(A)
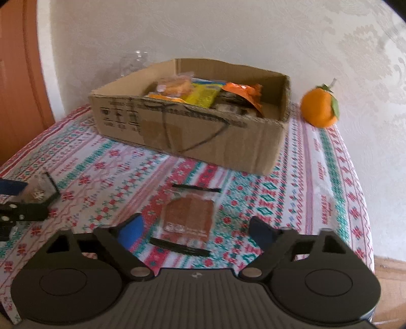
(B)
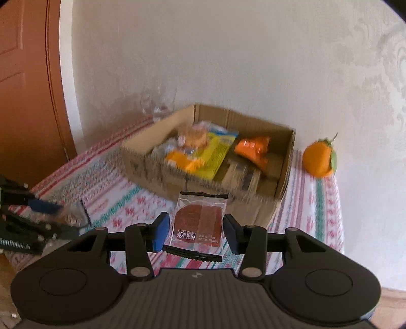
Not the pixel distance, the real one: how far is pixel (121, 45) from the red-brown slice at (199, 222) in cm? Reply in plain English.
approx 67.2 cm

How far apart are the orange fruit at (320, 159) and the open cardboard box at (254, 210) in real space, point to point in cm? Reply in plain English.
Close to 23.7 cm.

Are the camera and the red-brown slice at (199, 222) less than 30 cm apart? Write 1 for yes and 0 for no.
1

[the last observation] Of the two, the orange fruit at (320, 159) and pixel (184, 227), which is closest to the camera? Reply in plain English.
Going with pixel (184, 227).

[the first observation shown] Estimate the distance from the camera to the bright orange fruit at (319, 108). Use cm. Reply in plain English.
28.3 cm from the camera.

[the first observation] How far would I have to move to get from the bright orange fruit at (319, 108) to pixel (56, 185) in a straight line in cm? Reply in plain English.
I get 43.6 cm.

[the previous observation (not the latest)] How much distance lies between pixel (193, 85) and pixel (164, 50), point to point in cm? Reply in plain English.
approx 21.1 cm

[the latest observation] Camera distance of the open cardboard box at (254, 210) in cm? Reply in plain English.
Roughly 21.4 cm from the viewpoint.

